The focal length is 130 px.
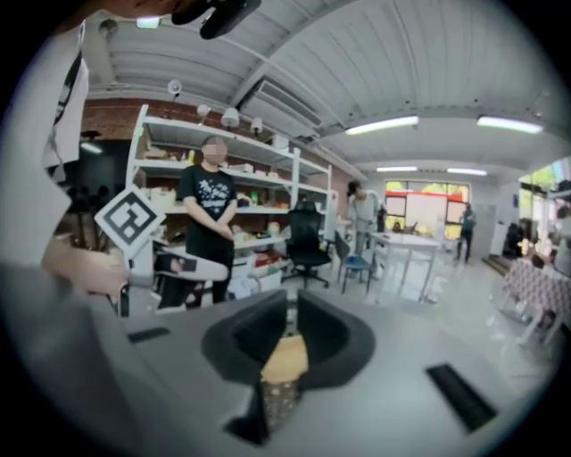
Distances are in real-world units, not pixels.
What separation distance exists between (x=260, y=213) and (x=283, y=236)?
2.197 feet

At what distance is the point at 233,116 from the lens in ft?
4.08

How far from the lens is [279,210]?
188.2cm

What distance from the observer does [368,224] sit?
191.8cm

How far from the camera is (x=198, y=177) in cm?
84.8

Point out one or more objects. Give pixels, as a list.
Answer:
- tan container (285, 359)

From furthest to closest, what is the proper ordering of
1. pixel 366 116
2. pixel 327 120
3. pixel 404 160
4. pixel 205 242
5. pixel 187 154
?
pixel 404 160, pixel 327 120, pixel 366 116, pixel 187 154, pixel 205 242

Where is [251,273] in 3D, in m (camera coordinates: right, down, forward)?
(-0.470, 0.607, 1.531)

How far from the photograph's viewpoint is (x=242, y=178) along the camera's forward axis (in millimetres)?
1591

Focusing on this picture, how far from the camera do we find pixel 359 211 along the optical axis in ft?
6.16

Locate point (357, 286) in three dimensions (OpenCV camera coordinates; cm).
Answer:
(99.7, 92.2, 174.4)

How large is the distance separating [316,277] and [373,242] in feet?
3.17

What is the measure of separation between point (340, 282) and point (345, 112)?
2.96m

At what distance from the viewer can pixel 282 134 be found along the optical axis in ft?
7.80

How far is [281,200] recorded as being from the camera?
2.62 metres

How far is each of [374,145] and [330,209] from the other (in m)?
2.21

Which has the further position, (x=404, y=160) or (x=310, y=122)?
(x=404, y=160)

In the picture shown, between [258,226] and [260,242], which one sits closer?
[260,242]
